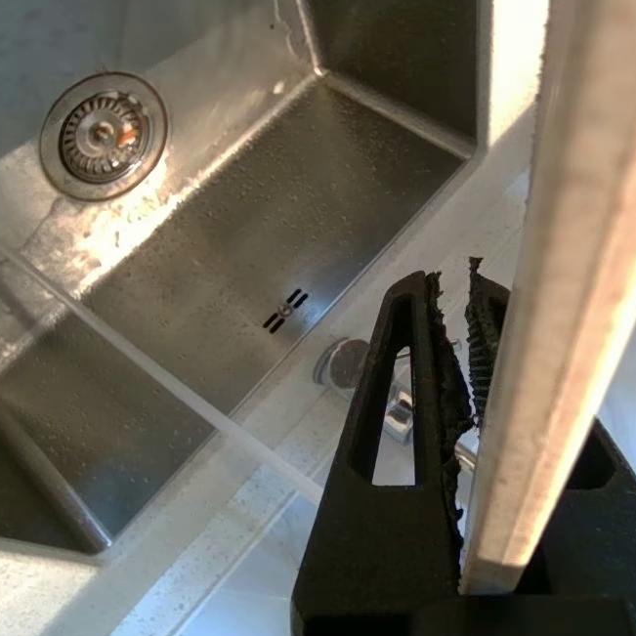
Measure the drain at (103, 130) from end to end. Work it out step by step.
Physical span ≈ 10.9 cm
Opposite edges: (103, 73), (103, 198)
Span in pixels = 198 - 73 = 125 px
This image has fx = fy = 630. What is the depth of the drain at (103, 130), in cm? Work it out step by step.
Distance = focal length · physical span / span in pixels = 630 · 10.9 / 125 = 54.9 cm
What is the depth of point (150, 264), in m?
0.606
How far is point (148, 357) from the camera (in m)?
0.567
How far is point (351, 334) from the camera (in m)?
0.583
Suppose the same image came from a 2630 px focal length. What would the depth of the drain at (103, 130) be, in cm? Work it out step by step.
Distance = focal length · physical span / span in pixels = 2630 · 10.9 / 125 = 229.3 cm
